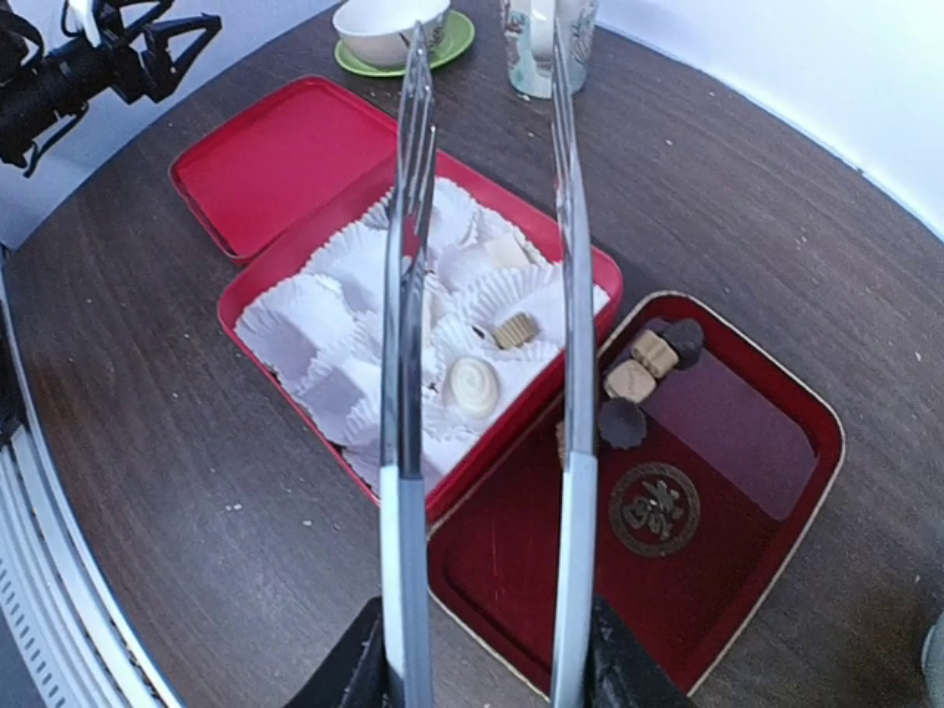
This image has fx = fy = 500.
<question>The arm must reach the seashell mug at [525, 18], starting from the red lid at [292, 151]; which direction across the image is that, right or left?
A) right
B) left</question>
<answer>A)</answer>
<question>Bucketing x into two bins where bin 0 is the right half, which does the red lid at [292, 151] fall in, column 1 or column 0?
A) column 0
B) column 1</question>
<answer>B)</answer>
<question>After mirroring the image top-to-bottom, which would appear higher, the seashell mug at [525, 18] or the red lid at [292, 151]?
A) the seashell mug
B) the red lid</question>
<answer>B)</answer>
